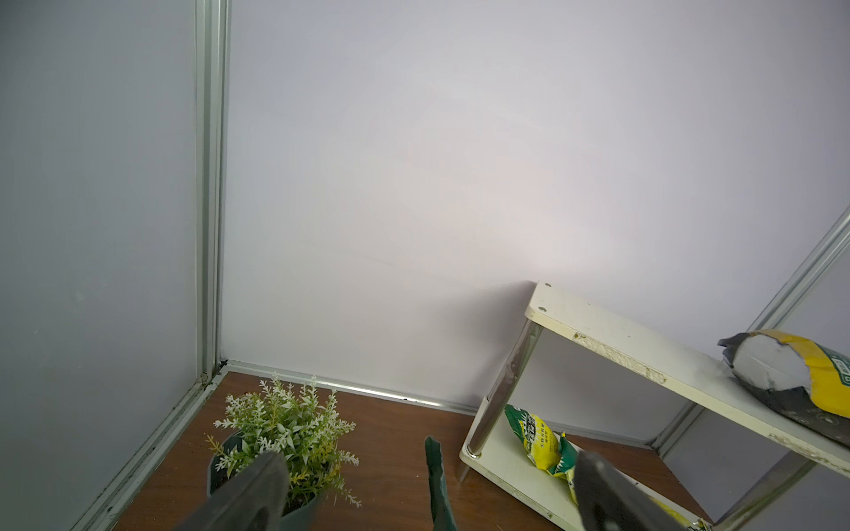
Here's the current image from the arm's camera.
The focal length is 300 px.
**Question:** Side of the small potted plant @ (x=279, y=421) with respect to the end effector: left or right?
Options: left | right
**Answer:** left

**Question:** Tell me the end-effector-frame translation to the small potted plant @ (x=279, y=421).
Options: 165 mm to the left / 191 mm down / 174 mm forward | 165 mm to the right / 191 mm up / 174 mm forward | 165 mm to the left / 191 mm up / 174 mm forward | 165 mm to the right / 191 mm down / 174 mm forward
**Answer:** 165 mm to the left / 191 mm down / 174 mm forward

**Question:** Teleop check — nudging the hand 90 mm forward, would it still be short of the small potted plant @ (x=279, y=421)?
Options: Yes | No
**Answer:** Yes

